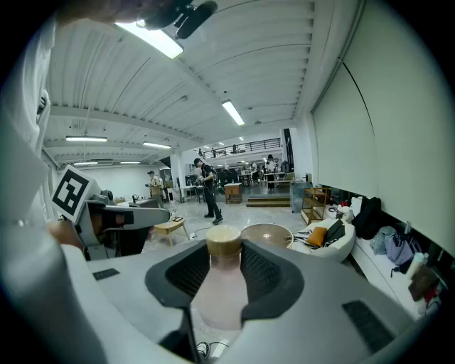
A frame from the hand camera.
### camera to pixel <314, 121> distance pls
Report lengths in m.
1.993 m or so.

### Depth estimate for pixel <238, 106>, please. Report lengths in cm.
About 236.4 cm.

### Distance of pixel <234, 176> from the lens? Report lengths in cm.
Depth: 481.6 cm.

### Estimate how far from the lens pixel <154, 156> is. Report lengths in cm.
I'd estimate 495.1 cm.

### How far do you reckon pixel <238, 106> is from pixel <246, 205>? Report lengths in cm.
That's roughly 295.3 cm.

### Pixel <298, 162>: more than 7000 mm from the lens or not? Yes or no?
no

